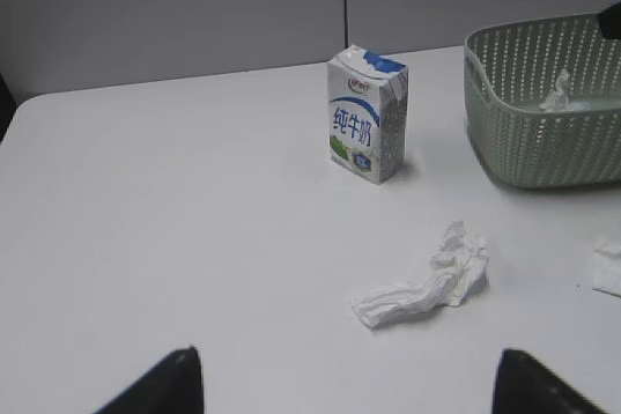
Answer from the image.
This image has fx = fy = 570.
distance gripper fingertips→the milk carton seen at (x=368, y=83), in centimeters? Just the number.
37.4

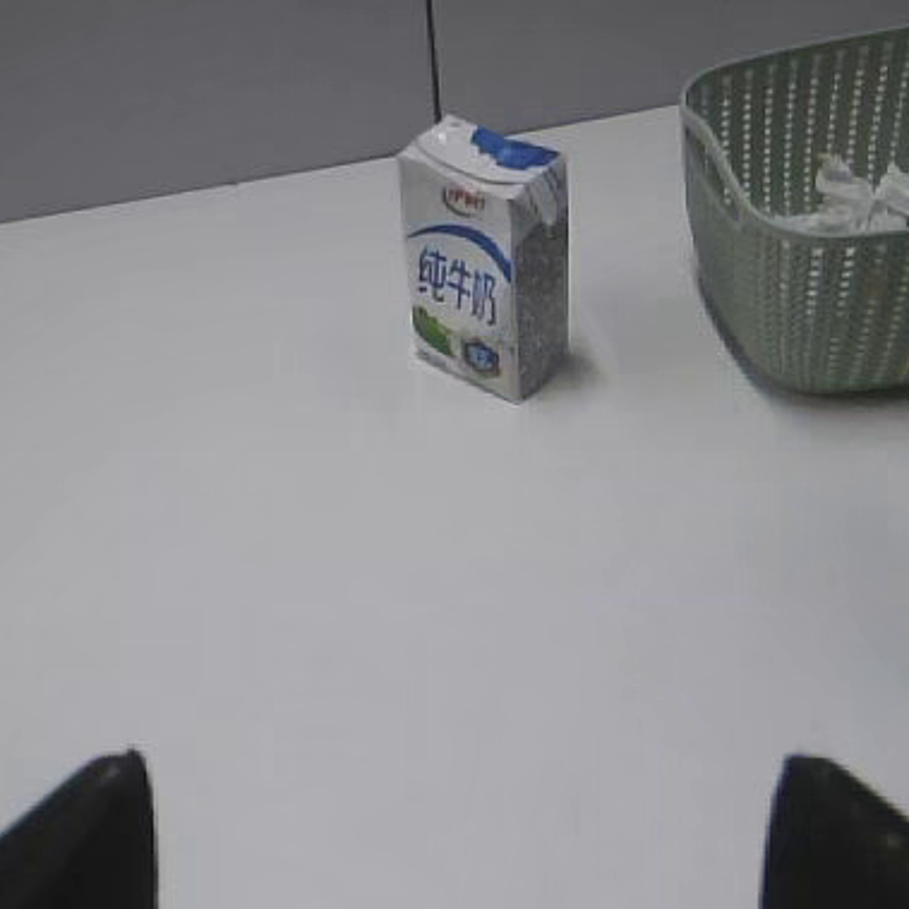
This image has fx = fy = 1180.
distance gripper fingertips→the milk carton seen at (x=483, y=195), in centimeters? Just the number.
37.6

